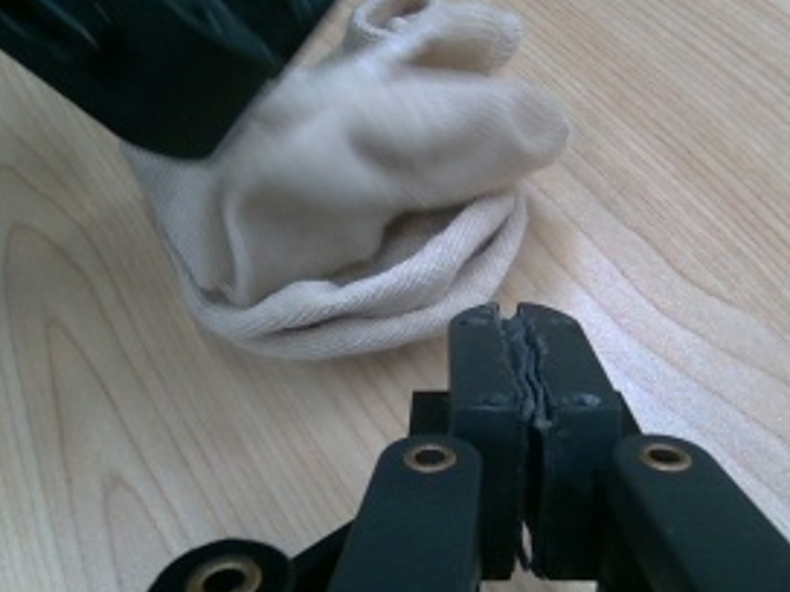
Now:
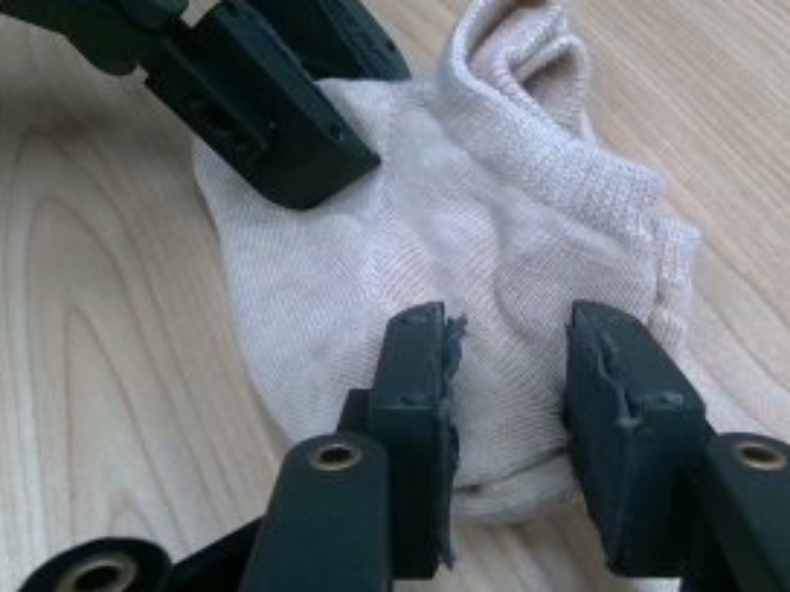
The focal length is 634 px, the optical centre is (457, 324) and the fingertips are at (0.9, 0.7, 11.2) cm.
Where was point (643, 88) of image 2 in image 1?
[543, 74]
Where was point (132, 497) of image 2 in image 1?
[120, 475]
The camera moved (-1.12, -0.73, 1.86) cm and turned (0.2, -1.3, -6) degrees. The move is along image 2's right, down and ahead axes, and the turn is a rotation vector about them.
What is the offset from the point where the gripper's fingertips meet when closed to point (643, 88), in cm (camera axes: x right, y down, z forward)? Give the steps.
Match in image 1: (543, 74)
Lens distortion: small
Corrected for the turn = (543, 74) rotated by (-0.2, 1.3, 6) degrees = (583, 87)
Disparity in x = 583 − 643 = -60 px
Pixels from centre = 583 − 457 = 126 px
Depth = (focal length × move right − pixels from centre × move ahead) / disparity = (634 × (-1.12) − 126 × 1.86) / (-60) = (-710.08 − 234.36) / (-60) = -944.44 / (-60) = 15.7 cm
Right of the camera = (x − centre x) × depth / focal length = (643 − 457) × 15.7 / 634 = 4.6 cm
Down from the camera = (y − centre y) × depth / focal length = (88 − 324) × 15.7 / 634 = -5.8 cm
Offset = (right, down, depth) − fingertips = (4.6, -5.8, 15.7) − (0.9, 0.7, 11.2) = (3.7, -6.5, 4.5) cm
Would closing now pinch that exact spot? no
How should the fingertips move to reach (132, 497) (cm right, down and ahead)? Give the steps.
Match in image 1: (120, 475)
Lens distortion: small
Corrected for the turn = (120, 475) rotated by (-0.2, 1.3, 6) degrees = (124, 441)
Disparity in y = 441 − 497 = -56 px
Pixels from centre = 441 − 324 = 117 px
Depth = (focal length × move down − pixels from centre × move ahead) / disparity = (634 × (-0.73) − 117 × 1.86) / (-56) = (-462.82 − 217.62) / (-56) = -680.44 / (-56) = 12.2 cm
Right of the camera = (x − centre x) × depth / focal length = (132 − 457) × 12.2 / 634 = -6.3 cm
Down from the camera = (y − centre y) × depth / focal length = (497 − 324) × 12.2 / 634 = 3.3 cm
Offset = (right, down, depth) − fingertips = (-6.3, 3.3, 12.2) − (0.9, 0.7, 11.2) = (-7.2, 2.6, 1.0) cm
Would closing now pinch that exact spot? no
